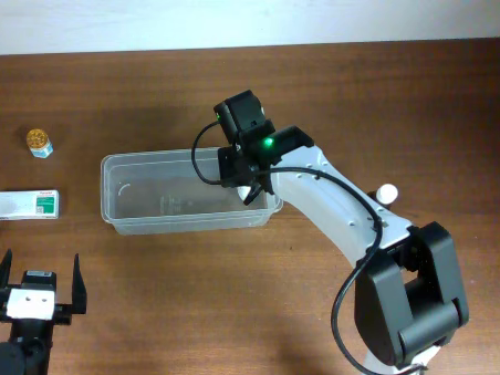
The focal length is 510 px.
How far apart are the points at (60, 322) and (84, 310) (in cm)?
3.9
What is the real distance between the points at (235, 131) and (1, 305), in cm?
39.9
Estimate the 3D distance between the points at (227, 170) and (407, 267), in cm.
35.1
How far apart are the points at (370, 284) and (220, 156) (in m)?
0.39
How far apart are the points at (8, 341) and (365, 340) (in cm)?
40.9
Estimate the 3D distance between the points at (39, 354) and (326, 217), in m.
0.42
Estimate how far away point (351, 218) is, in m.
0.52
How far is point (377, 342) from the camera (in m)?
0.50
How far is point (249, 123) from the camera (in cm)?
68.1
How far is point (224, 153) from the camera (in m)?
0.81
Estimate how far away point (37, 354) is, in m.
0.67
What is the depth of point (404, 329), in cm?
48.1
